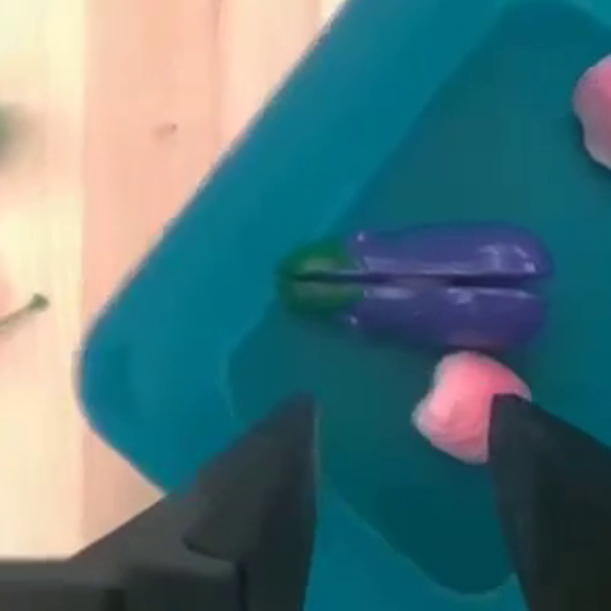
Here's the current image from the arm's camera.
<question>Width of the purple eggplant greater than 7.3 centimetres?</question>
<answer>No.</answer>
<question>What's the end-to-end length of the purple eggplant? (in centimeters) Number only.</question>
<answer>6.8</answer>
